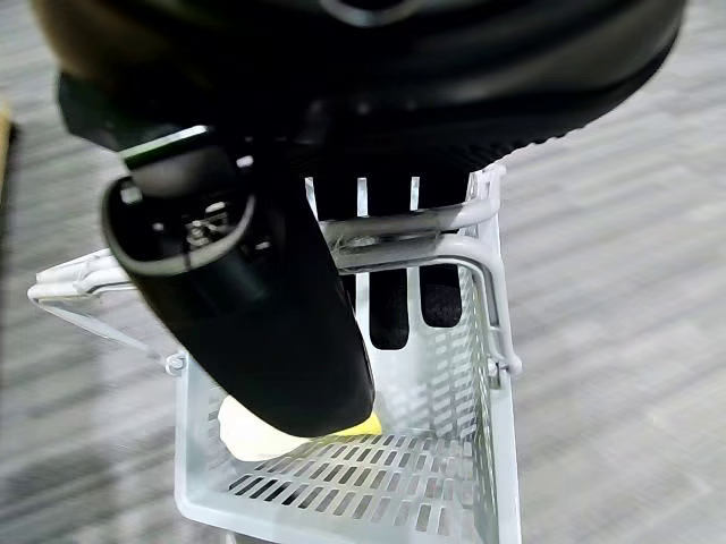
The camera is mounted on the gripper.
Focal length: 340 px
Which is the more faraway one, pixel <635, 421> or pixel <218, 373>?
=> Between pixel <218, 373> and pixel <635, 421>, the one that lies farther from the camera is pixel <635, 421>.
I want to know how far pixel <545, 338> is from pixel <693, 411>. (Unit: centimetres) No need to be exact.
=> The vector from pixel <545, 338> to pixel <693, 411> has a length of 26 cm.
What's the z-distance of pixel <545, 338> from the camera (centimetres)? No need to be exact.
=> The camera is separated from pixel <545, 338> by 65 cm.
Pixel <111, 477> from pixel <593, 326>, distance (centimetres)? No need to be exact.
=> Taking depth into account, pixel <111, 477> and pixel <593, 326> are 91 cm apart.
How far from the camera would you say pixel <693, 411> is (centimetres)? No need to be exact.
=> The camera's distance to pixel <693, 411> comes out to 58 cm.
